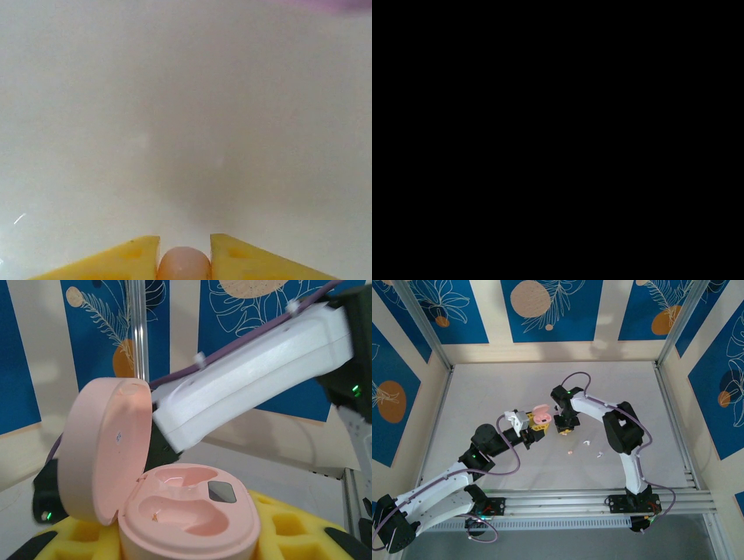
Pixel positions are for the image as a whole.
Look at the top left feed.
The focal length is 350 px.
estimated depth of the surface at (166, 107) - 0.09m
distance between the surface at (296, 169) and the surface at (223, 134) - 0.02m
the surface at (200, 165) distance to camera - 0.10m
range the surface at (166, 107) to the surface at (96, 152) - 0.03m
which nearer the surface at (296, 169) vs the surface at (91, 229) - the surface at (296, 169)
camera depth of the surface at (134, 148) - 0.10m
